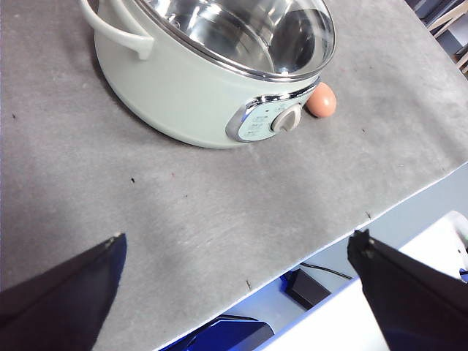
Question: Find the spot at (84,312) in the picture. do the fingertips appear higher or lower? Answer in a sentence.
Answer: In the picture, the fingertips appear higher than the spot at (84,312).

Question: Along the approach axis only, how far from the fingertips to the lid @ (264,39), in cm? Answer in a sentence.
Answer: Looking down the gripper's axis, the fingertips are behind the lid @ (264,39) by 38.0 centimeters.

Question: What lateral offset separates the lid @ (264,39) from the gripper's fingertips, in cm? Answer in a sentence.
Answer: The arm's lateral step to align the jaws with the lid @ (264,39) is 3.4 centimeters right.

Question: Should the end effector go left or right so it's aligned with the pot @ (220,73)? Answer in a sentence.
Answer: The pot @ (220,73) is positioned to the gripper's left.

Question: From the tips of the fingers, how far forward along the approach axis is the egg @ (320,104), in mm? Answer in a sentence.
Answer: For the fingertips to be even with the egg @ (320,104), the arm must advance 391 millimeters.

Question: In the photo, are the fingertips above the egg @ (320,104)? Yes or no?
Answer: No.

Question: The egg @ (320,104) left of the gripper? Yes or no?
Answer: no

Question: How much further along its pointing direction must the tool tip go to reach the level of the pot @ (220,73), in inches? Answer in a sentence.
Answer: The along-axis distance from the fingertips to the pot @ (220,73) works out to 6.9 inches.

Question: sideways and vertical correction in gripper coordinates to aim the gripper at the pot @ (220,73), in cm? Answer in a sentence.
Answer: Aligning the claw with the pot @ (220,73) in gripper coordinates takes 1.6 centimeters left and 5.5 centimeters up.

